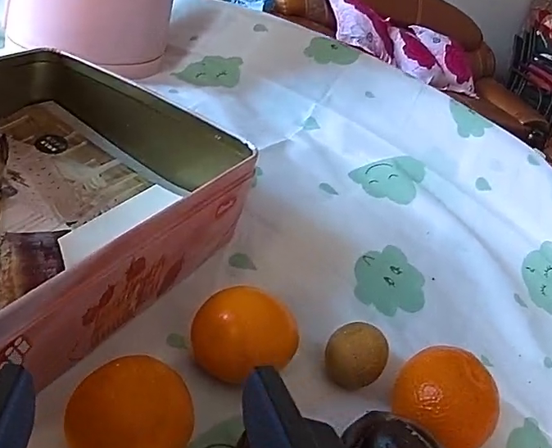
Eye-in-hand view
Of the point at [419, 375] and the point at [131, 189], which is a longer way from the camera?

The point at [131, 189]

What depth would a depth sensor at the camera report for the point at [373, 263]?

0.277 metres

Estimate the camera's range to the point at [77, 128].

0.271 metres

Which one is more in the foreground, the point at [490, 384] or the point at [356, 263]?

The point at [490, 384]

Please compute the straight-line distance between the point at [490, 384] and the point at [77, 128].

0.249 metres

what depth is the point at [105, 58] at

0.349 metres

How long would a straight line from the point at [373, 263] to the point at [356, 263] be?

0.013 metres

